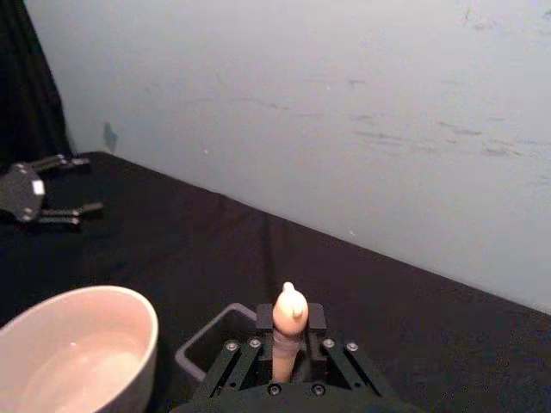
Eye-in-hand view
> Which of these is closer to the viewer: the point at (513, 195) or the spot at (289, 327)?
the spot at (289, 327)
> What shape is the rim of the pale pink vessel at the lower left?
Round
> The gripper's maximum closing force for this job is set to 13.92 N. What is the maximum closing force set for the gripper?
13.92 N
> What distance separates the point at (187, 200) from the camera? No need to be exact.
593 millimeters
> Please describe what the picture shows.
A black gripper holds a pale, peach-coloured object above a dark cloth, with a pale pink round vessel, a dark container and another black mechanical device nearby, in front of a light grey wall.
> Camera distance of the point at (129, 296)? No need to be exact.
298 millimeters
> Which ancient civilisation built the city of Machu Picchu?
The Inca civilisation
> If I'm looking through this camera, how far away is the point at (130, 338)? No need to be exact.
312 millimeters
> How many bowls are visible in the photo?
One bowl
